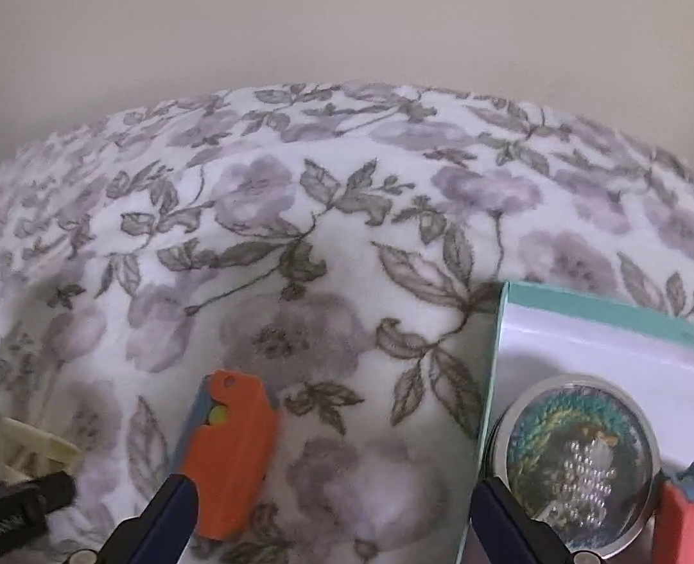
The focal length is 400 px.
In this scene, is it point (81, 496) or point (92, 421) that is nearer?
point (81, 496)

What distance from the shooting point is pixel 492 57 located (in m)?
0.316

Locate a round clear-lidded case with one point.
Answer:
[578,464]

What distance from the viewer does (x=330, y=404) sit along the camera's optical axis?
168 mm

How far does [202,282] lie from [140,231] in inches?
3.51

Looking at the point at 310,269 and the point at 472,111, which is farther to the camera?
the point at 472,111

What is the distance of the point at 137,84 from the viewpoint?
452mm

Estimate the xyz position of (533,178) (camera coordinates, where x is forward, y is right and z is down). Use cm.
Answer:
(24.8, 12.8, -7.7)

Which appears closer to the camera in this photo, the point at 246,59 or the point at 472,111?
the point at 472,111

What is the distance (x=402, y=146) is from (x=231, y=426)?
226mm

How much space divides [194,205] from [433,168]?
169 mm

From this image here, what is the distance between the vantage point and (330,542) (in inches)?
5.11

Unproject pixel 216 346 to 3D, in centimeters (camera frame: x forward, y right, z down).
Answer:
(19.5, -6.7, 3.2)

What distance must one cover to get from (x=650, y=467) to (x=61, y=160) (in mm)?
641

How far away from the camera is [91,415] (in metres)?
0.179

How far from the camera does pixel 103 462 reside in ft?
0.526

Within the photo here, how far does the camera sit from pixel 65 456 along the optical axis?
156mm

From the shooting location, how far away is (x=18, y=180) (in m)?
0.445
